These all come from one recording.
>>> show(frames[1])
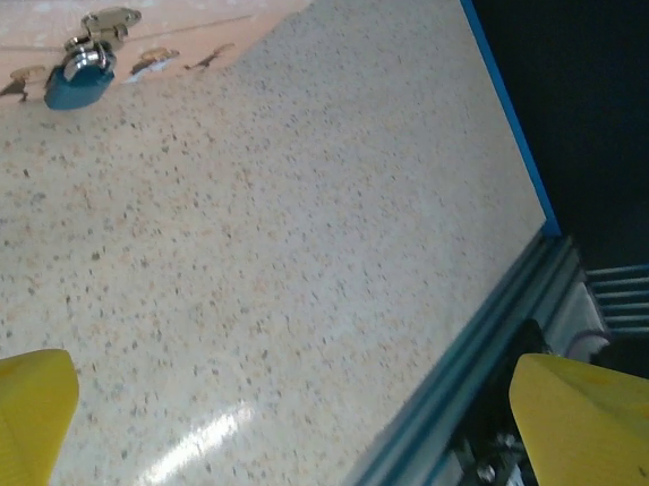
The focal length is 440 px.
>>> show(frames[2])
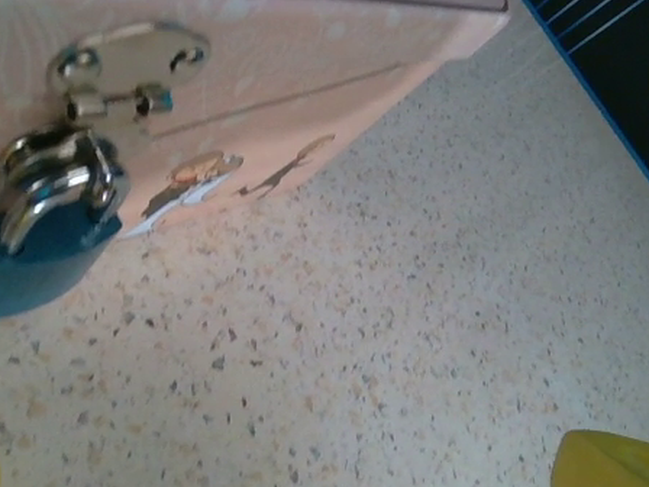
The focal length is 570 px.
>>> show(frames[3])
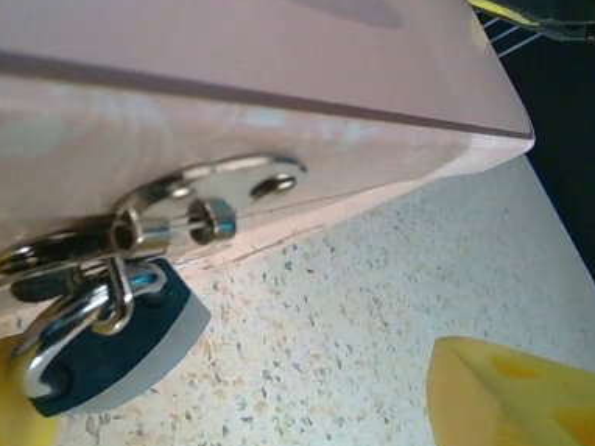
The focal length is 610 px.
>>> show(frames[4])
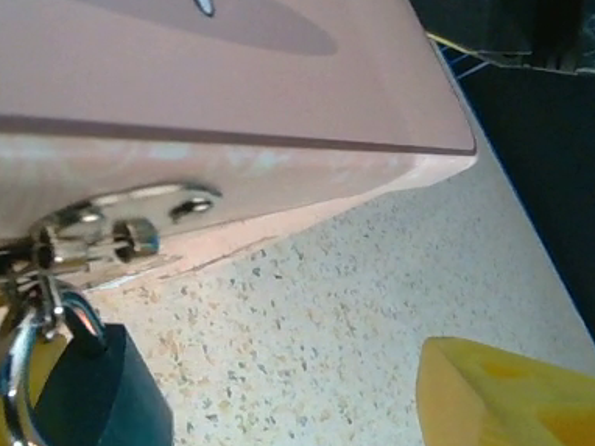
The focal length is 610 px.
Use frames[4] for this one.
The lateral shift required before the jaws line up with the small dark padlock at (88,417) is 2 cm left.
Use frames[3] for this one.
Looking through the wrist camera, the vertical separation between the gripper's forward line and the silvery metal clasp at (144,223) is 4 cm up.
